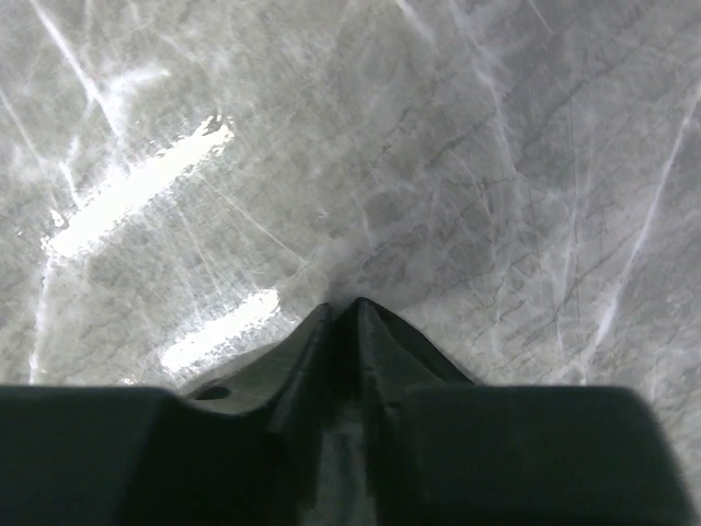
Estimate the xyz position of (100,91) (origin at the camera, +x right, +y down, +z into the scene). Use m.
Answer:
(-0.071, -0.047, 0.117)

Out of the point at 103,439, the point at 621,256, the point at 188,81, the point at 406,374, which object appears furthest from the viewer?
the point at 621,256

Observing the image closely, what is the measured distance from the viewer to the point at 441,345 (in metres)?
0.160

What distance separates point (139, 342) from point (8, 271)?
4.6cm

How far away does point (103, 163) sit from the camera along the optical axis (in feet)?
0.412

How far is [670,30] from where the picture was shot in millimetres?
118

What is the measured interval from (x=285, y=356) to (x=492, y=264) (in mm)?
82

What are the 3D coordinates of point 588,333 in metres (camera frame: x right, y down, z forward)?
(0.086, 0.027, 0.161)

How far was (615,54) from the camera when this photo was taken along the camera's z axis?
0.120 m

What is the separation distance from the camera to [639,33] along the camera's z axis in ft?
0.386

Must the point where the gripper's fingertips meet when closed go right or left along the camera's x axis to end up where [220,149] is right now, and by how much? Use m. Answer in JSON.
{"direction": "left", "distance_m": 0.035}

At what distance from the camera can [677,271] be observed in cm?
15.1

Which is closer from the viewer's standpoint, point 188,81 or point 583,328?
point 188,81

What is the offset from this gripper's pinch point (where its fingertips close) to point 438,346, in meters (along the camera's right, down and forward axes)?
(0.035, 0.014, 0.011)

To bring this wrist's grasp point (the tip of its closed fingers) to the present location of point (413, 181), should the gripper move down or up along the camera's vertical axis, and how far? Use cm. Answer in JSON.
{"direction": "up", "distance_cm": 4.3}

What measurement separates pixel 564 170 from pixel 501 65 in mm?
39

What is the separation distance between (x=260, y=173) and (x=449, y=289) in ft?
0.243

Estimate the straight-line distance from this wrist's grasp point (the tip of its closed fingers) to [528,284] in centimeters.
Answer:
6.5

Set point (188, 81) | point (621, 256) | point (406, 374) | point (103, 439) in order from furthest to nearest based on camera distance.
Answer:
point (621, 256)
point (188, 81)
point (406, 374)
point (103, 439)

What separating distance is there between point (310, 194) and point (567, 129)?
0.262 ft

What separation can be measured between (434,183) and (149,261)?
0.311 ft

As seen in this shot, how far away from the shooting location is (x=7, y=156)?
123 millimetres

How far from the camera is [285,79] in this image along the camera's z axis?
11.8 centimetres

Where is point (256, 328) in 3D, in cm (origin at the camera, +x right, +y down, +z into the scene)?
(-3.6, 2.4, 15.3)

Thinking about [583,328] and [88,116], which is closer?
[88,116]

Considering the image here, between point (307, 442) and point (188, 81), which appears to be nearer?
point (307, 442)

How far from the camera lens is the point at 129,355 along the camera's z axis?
15.5 centimetres
